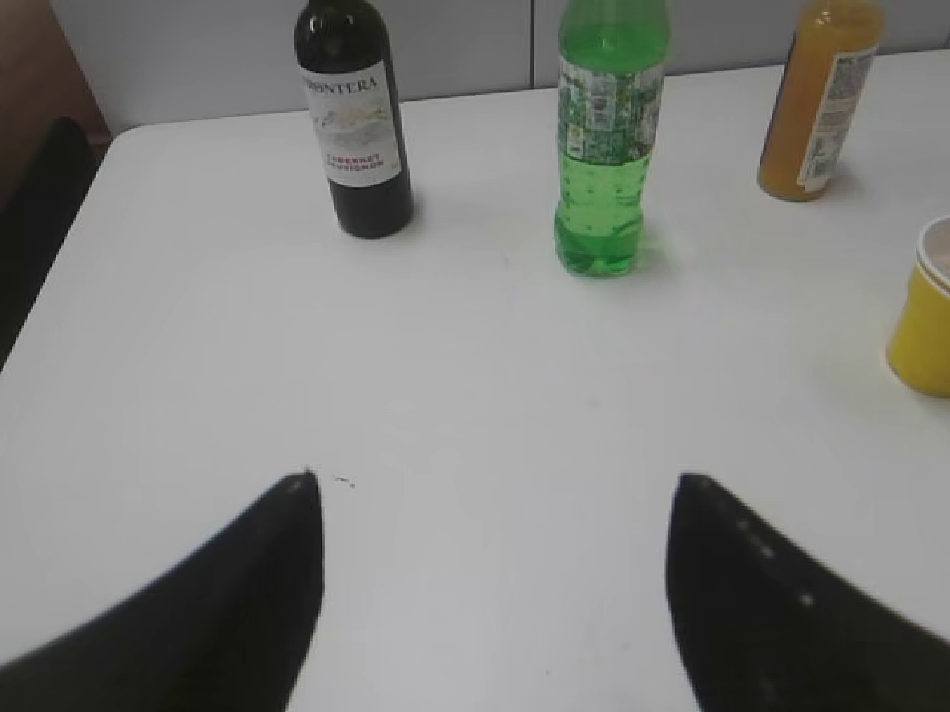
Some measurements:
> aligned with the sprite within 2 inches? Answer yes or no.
No
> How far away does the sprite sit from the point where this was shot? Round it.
16 inches
